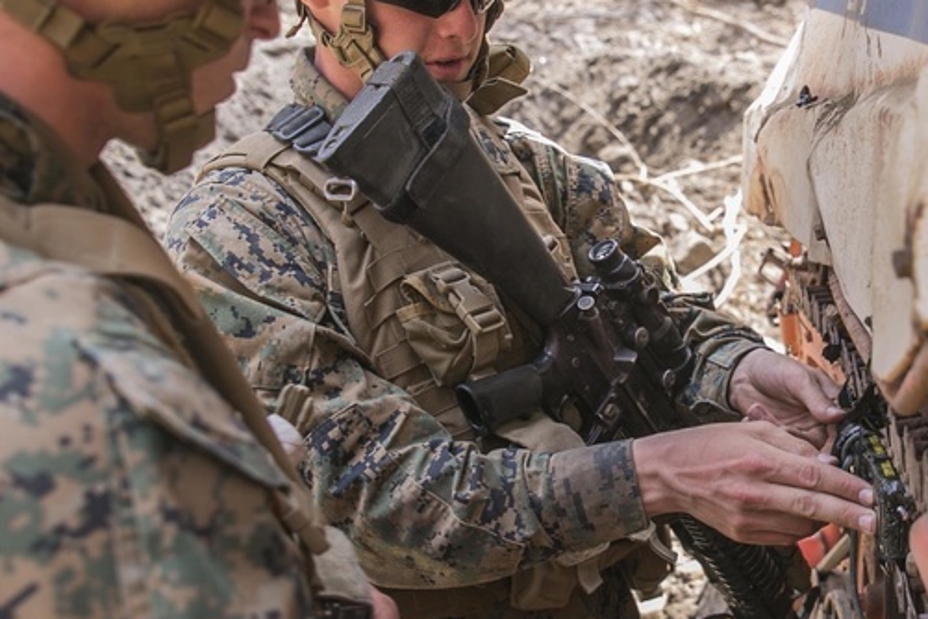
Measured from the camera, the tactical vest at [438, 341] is 66.8 inches away.
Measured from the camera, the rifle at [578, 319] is 71.0 inches away.
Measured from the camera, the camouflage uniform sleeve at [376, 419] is 63.4 inches away.
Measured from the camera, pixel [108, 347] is 43.6 inches away.
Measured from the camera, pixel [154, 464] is 43.3 inches away.
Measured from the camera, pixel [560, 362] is 70.4 inches away.
